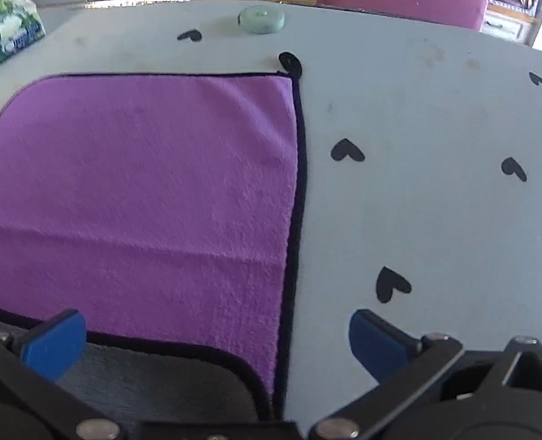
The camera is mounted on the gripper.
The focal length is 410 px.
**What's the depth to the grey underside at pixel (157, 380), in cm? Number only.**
19.7

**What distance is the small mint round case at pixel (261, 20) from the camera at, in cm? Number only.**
40.7

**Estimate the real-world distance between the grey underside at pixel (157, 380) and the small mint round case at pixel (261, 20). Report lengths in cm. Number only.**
37.2

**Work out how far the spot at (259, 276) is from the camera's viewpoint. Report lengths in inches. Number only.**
9.8

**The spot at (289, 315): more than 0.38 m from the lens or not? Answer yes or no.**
no

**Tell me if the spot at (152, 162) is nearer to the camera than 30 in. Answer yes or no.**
yes

